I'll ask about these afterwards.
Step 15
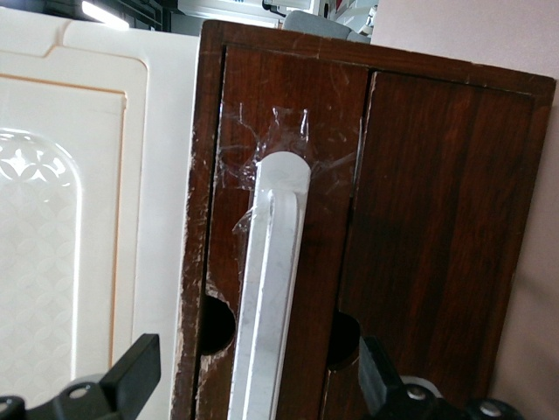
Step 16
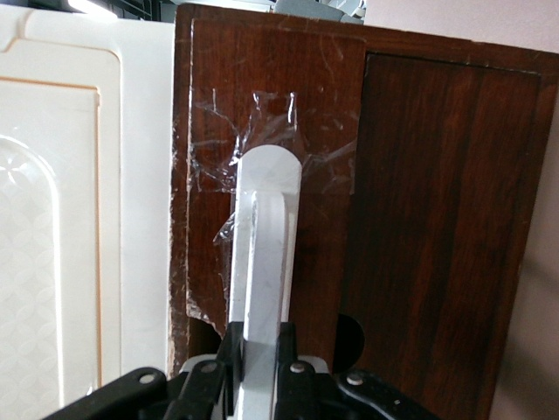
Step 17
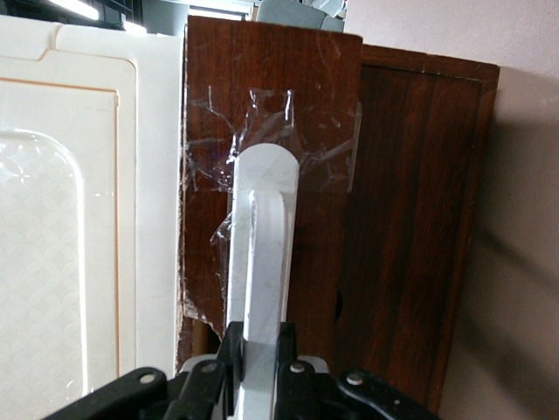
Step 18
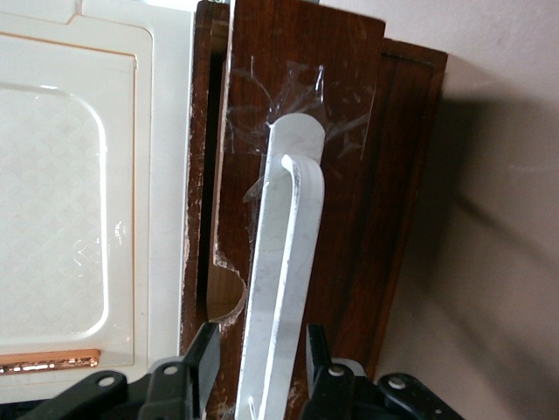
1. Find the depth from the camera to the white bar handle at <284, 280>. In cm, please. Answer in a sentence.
The photo places the white bar handle at <284, 280> at a depth of 16.6 cm.
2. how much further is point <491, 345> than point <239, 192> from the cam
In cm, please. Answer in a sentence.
The offset in depth of point <491, 345> relative to point <239, 192> is 5.3 cm.
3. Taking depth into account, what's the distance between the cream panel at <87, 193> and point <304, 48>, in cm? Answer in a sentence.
The direct distance between the cream panel at <87, 193> and point <304, 48> works out to 20.1 cm.
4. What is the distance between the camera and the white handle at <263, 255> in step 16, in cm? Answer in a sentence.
Along the camera's viewing axis, the white handle at <263, 255> in step 16 is 13.4 cm out.
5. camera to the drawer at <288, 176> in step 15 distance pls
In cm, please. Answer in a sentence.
From the lens, the drawer at <288, 176> in step 15 is about 18.9 cm away.
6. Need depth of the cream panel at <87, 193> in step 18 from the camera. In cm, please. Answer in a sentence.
Measured from the camera, the cream panel at <87, 193> in step 18 is 26.3 cm away.
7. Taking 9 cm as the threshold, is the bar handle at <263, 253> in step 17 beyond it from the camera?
Yes
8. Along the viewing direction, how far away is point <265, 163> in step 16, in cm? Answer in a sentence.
The z-distance from the camera to point <265, 163> in step 16 is 15.6 cm.
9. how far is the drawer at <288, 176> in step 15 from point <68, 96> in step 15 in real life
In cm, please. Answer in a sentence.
Going straight from point <68, 96> in step 15 to the drawer at <288, 176> in step 15 covers 13.0 cm.
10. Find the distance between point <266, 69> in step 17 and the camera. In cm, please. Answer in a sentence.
The camera sees point <266, 69> in step 17 at a depth of 15.2 cm.
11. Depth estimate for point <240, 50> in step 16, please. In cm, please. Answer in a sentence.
Measured from the camera, point <240, 50> in step 16 is 15.4 cm away.
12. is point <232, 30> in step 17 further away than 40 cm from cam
No
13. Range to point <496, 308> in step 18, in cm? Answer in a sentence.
Point <496, 308> in step 18 has a depth from the camera of 23.3 cm.
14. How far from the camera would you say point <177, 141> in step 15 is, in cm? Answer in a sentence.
From where the picture was taken, point <177, 141> in step 15 is about 19.5 cm away.
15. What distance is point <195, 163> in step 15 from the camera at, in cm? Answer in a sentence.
Seen from the camera, point <195, 163> in step 15 lies at a depth of 19.0 cm.
